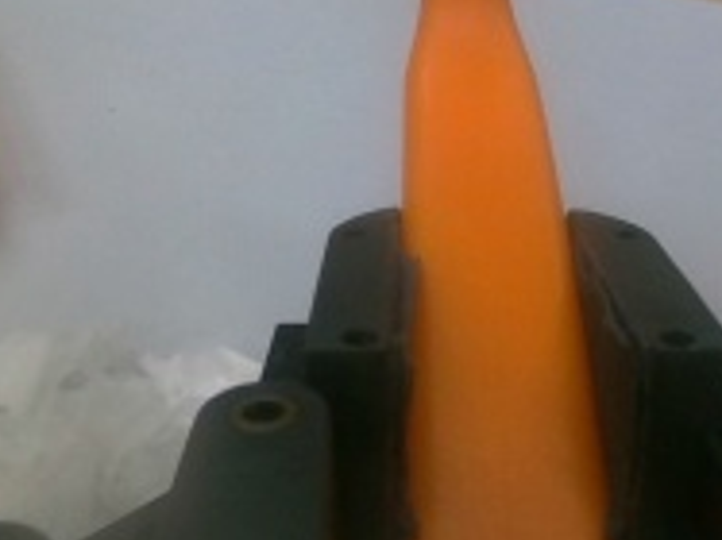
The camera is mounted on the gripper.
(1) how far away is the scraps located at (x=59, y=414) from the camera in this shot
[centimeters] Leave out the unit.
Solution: 22.4
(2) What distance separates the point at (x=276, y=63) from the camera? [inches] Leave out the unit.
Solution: 13.1
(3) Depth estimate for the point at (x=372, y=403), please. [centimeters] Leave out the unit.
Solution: 7.9
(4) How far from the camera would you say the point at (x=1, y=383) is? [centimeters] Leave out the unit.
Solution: 23.1
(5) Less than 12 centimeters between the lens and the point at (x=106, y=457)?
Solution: no
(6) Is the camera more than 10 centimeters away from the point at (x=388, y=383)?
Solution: no
